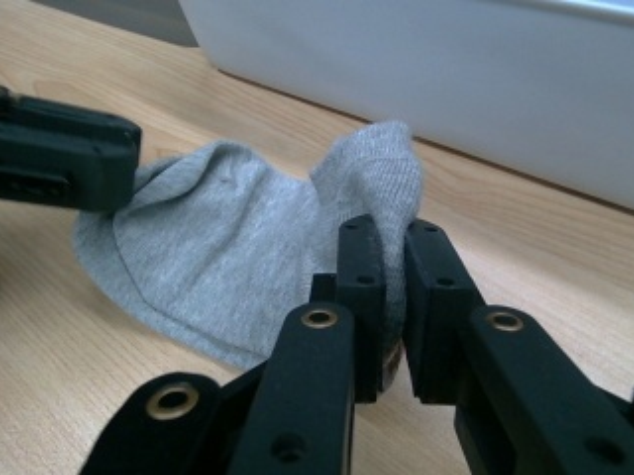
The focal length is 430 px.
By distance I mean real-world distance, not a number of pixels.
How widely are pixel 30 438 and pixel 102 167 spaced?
96mm

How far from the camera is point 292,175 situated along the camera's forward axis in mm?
206

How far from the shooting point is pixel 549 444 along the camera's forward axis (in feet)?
0.147

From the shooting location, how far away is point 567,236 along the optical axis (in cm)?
16.3

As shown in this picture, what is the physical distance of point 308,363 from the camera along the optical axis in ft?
0.200

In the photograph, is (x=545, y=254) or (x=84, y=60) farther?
(x=84, y=60)

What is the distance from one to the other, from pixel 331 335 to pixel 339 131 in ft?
0.556

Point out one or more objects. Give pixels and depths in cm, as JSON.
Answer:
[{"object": "sock", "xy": [220, 246], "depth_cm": 17.7}]

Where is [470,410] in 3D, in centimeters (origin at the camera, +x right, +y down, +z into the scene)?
(2.5, 2.9, 6.9)

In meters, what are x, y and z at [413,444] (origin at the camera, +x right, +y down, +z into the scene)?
(0.030, 0.064, 0.131)

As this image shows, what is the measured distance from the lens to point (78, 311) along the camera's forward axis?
0.181 metres

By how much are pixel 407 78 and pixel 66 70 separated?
0.781ft

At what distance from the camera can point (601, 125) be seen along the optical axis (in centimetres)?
14.1

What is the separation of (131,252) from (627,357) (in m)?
0.185

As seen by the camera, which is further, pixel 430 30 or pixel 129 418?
pixel 430 30

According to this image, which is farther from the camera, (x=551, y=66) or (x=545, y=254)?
(x=545, y=254)

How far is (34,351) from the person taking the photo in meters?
0.173

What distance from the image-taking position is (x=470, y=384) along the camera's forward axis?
0.227ft
